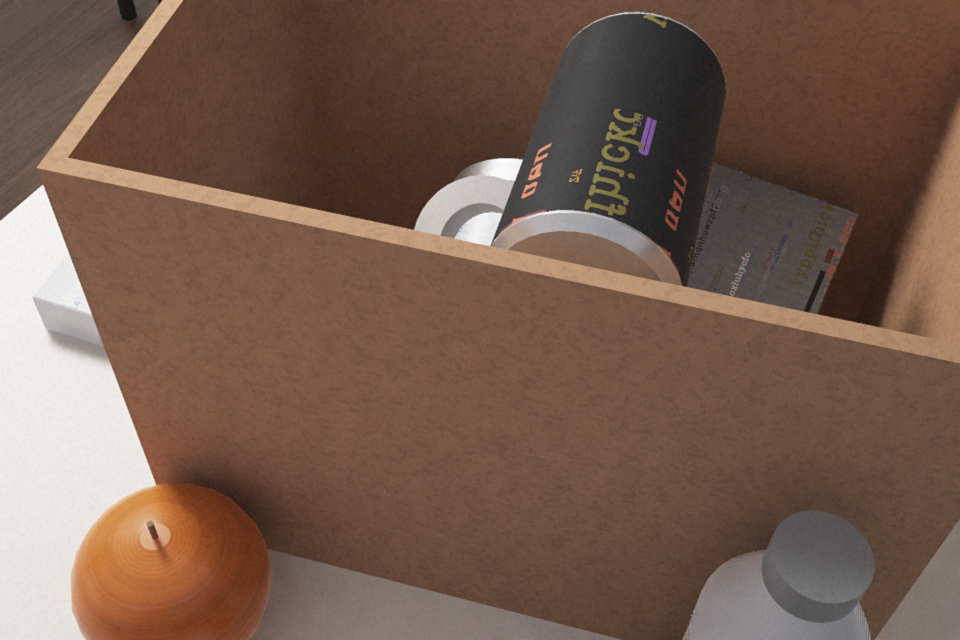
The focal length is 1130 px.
What's the distance from my viewpoint to the can @ <621, 151>?
Answer: 366 mm
Is the camera more than 200 mm away from pixel <59, 573>?
Answer: Yes
Depth to pixel <369, 203>, please.
Answer: 608 mm
Is it more than 1000 mm from the camera to pixel <786, 55>?
Answer: No
Is it pixel <135, 340> or pixel <758, 354> that's closer to the camera?
Answer: Pixel <758, 354>
